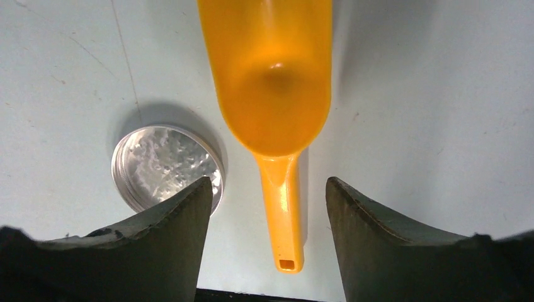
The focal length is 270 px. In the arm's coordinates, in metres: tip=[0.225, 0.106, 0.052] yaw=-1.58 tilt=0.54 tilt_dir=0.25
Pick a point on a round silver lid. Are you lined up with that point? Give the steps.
Round silver lid: at (164, 157)
Where the gripper would land: (270, 177)
Error right in the picture ≈ -0.088 m
Error up in the picture ≈ -0.006 m (measured parallel to the ground, though from here the point appears above the landing spot)
Picture right, in the arm's axes = (cos(yaw), sin(yaw)) = (cos(-1.58), sin(-1.58)) = (-0.009, -1.000)
Picture up, in the arm's axes = (-sin(yaw), cos(yaw)) = (1.000, -0.009)
Move = error right × picture right + error up × picture up = -0.088 × (-0.009, -1.000) + (-0.006) × (1.000, -0.009) = (-0.005, 0.088) m
Target = tip + move = (0.225, 0.106) + (-0.005, 0.088) = (0.220, 0.194) m
Distance to move = √((-0.005)² + 0.088²) = 0.088 m
Lined up (within 0.02 m)? 0.088 ≥ 0.02, so no
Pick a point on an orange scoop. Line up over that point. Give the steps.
Orange scoop: at (267, 36)
Where the gripper would land: (270, 177)
Error right in the picture ≈ -0.001 m
Error up in the picture ≈ 0.076 m
Picture right, in the arm's axes = (cos(yaw), sin(yaw)) = (cos(-1.58), sin(-1.58)) = (-0.009, -1.000)
Picture up, in the arm's axes = (-sin(yaw), cos(yaw)) = (1.000, -0.009)
Move = error right × picture right + error up × picture up = -0.001 × (-0.009, -1.000) + 0.076 × (1.000, -0.009) = (0.076, 0.000) m
Target = tip + move = (0.225, 0.106) + (0.076, 0.000) = (0.301, 0.106) m
Distance to move = √(0.076² + 0.000²) = 0.076 m
Already lined up (within 0.02 m)? 0.076 ≥ 0.02, so no
